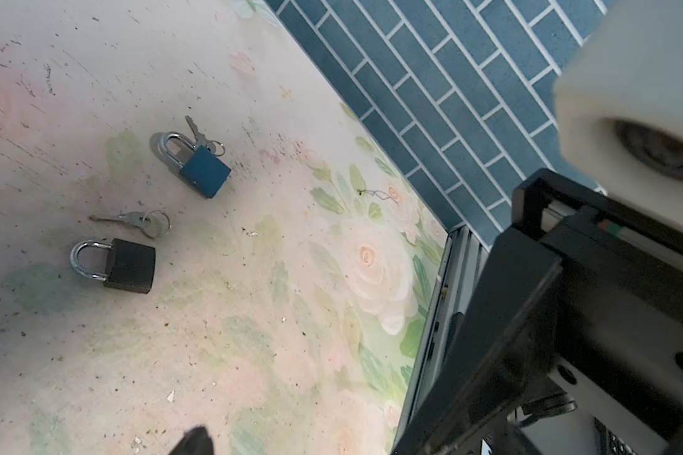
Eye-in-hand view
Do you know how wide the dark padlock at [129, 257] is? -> Maybe 30 millimeters.
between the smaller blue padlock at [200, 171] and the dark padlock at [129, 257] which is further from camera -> The more distant is the smaller blue padlock.
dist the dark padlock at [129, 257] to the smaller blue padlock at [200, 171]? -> That's roughly 103 millimeters.
